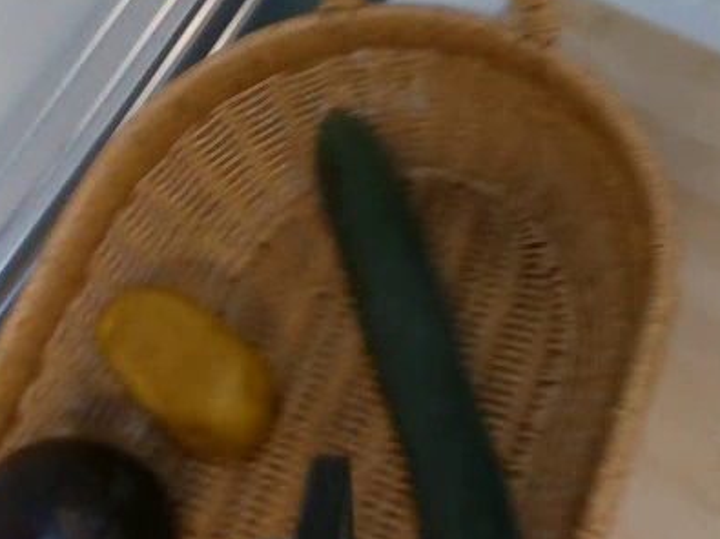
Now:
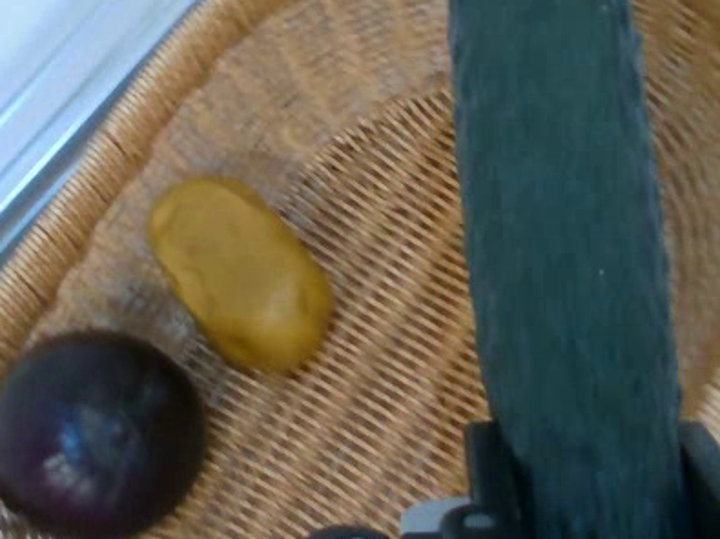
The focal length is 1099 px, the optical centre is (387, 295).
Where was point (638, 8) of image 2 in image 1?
[500, 96]
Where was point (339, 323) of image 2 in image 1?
[285, 404]
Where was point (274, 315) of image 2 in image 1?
[223, 405]
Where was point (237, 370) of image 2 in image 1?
[197, 460]
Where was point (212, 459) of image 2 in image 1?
out of view
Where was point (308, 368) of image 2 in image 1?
[263, 449]
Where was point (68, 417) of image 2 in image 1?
[46, 521]
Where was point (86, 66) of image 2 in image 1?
[11, 203]
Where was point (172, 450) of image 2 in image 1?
out of view
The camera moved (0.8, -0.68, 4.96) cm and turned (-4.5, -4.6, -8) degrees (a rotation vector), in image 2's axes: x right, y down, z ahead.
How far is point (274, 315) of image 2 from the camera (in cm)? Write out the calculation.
Match in image 1: (223, 405)
Lens distortion: small
With the camera's turn undone = (223, 405) rotated by (4.5, 4.6, 8) degrees = (305, 301)
Disparity in x = 305 - 274 = 31 px
Pixels from centre = 305 - 387 = -82 px
Depth = (focal length · move right - pixels from centre · move ahead) / disparity = (1099 · 0.8 - (-82) · 4.96) / 31 = (879.2 - (-406.72)) / 31 = 1285.92 / 31 = 41.5 cm
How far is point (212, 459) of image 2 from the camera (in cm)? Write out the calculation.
Match in image 1: out of view, so can't triangulate
Depth by eye ≈ 45.1 cm
